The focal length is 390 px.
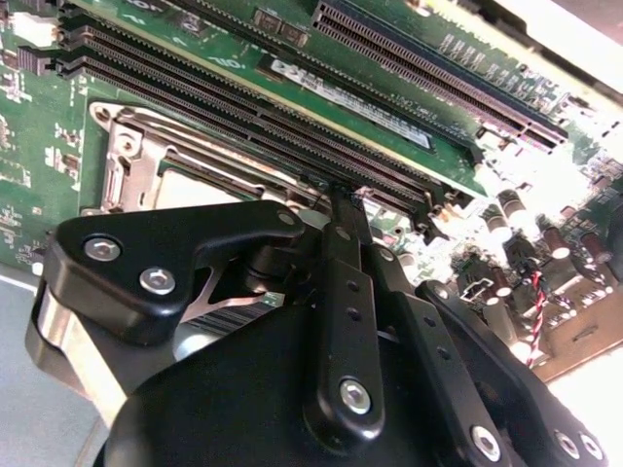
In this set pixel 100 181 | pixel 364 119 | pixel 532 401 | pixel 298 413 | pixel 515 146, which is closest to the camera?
pixel 298 413

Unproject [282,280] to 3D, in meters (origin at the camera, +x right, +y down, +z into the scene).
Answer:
(-0.008, 0.014, 0.110)

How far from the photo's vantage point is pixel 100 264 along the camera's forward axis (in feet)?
0.228

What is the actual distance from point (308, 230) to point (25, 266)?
0.179 metres

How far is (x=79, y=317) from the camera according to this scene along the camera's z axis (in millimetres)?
69

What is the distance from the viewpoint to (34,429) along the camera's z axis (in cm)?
16.9

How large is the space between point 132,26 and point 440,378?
0.341ft

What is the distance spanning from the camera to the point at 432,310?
0.095 meters

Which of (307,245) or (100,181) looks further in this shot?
(100,181)

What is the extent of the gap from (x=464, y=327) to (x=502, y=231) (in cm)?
6.5

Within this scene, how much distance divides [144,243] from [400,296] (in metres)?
0.061

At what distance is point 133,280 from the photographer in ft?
0.228

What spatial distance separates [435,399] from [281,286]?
2.10 inches

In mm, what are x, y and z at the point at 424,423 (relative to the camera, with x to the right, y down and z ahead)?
(21, 36, 71)

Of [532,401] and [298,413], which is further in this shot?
[532,401]

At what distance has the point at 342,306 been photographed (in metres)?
0.082

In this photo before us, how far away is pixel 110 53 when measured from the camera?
12.4 centimetres

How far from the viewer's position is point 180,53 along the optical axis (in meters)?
0.093

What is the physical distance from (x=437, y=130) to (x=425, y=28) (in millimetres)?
33

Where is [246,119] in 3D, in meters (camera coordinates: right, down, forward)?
(-0.023, -0.040, 0.138)

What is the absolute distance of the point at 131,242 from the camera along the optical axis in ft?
0.255

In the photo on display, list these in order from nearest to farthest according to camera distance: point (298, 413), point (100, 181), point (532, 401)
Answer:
point (298, 413) → point (532, 401) → point (100, 181)

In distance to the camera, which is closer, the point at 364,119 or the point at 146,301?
the point at 146,301
